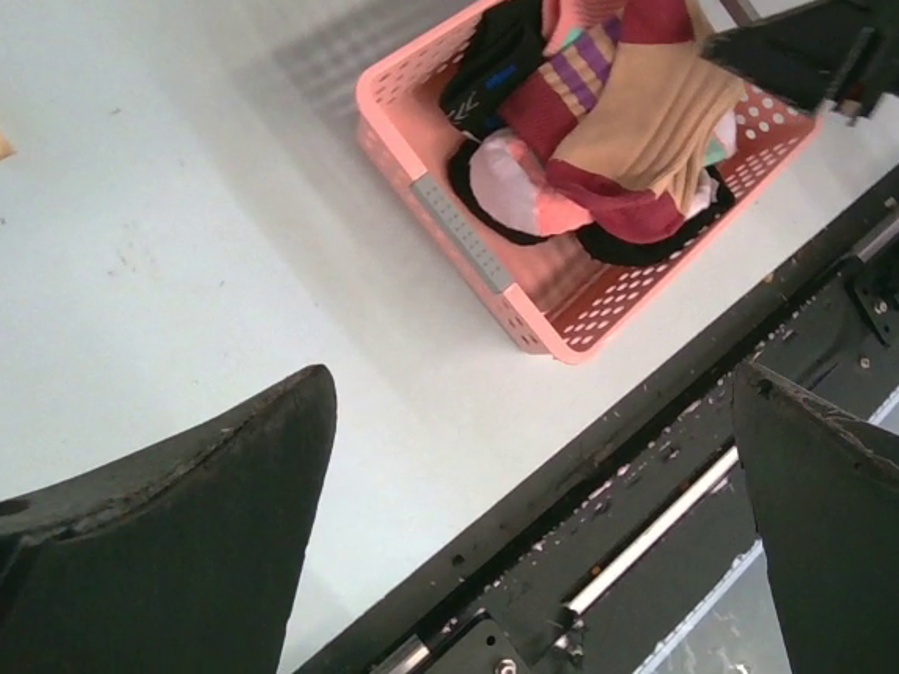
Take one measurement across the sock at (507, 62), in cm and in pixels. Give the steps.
Actual size ≈ 4.3 cm
Opposite edges: (470, 42), (528, 73)
Size in the image = √((528 - 470)² + (73 - 42)²) = 66 px
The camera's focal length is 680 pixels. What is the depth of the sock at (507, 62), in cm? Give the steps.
Depth = focal length × actual size / size in the image = 680 × 4.3 / 66 = 44.3 cm
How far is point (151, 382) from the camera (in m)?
0.386
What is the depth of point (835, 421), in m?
0.106
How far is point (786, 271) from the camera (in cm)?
59.2
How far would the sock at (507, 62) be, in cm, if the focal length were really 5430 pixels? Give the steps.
Depth = focal length × actual size / size in the image = 5430 × 4.3 / 66 = 353.8 cm
